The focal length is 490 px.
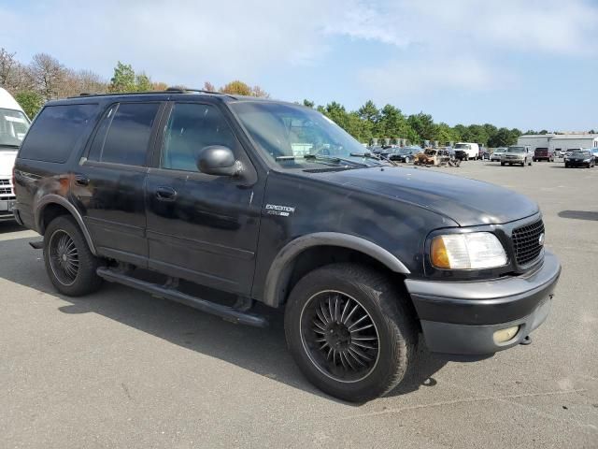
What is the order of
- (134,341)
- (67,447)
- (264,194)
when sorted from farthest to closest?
(134,341)
(264,194)
(67,447)

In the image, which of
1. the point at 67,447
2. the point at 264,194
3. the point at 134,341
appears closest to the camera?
the point at 67,447

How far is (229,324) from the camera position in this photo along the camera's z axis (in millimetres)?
4410

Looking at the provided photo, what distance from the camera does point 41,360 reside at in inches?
143

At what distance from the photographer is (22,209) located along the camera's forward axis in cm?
540

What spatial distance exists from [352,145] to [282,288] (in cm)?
164

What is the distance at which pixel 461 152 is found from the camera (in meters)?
56.8

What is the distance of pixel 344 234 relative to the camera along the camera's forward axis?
9.71 feet

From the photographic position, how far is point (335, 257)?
10.7 feet

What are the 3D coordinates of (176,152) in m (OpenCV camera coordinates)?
(-0.99, -0.58, 3.95)

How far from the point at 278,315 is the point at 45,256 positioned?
260 cm

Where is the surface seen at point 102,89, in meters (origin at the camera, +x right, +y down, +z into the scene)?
(-19.37, -13.30, 48.28)

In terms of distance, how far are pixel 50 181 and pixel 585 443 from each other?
4.88 metres

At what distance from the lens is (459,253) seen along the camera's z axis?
2730 mm

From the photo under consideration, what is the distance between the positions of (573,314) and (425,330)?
8.89 feet

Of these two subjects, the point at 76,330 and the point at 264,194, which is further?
the point at 76,330

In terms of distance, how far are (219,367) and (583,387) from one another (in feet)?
8.32

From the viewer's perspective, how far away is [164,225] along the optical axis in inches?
153

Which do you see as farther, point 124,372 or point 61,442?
point 124,372

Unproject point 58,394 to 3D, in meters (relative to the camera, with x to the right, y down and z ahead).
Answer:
(-1.56, 1.10, 3.17)

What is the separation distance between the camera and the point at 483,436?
2.78 m

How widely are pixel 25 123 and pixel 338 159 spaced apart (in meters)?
8.07

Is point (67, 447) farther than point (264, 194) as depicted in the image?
No
